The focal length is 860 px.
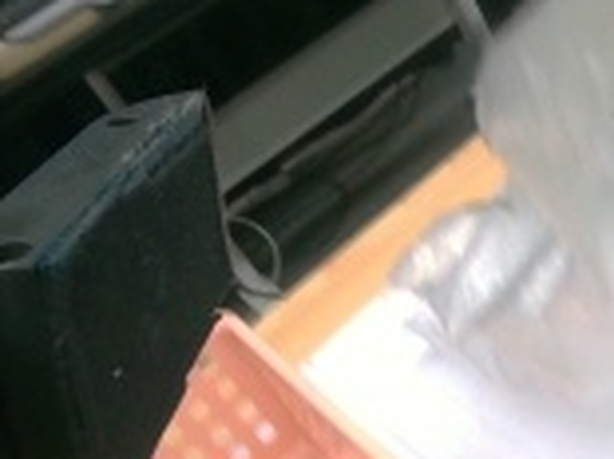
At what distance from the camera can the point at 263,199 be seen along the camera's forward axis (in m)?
2.23

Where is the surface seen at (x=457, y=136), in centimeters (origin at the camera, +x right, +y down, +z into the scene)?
(35.3, -21.8, 198.4)

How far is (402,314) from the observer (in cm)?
46.2

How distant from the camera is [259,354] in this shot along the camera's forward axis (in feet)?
1.20

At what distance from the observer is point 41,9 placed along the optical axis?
53.15 inches

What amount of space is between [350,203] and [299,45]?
381mm

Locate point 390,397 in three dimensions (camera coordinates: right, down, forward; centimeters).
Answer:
(4.2, 8.3, 42.6)

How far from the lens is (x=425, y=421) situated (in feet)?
1.31

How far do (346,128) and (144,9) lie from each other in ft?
3.95

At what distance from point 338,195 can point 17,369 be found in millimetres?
1979

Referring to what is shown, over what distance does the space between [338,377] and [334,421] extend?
150 millimetres

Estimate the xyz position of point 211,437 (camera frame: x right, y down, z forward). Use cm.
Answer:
(-4.0, 9.3, 40.7)

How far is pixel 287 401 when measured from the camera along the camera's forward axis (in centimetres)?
39.6

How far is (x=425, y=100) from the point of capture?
7.232 feet

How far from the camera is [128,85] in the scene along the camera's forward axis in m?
1.72

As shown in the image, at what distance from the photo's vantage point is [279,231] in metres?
2.05

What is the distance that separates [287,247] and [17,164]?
56.2cm

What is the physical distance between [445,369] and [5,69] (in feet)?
3.08
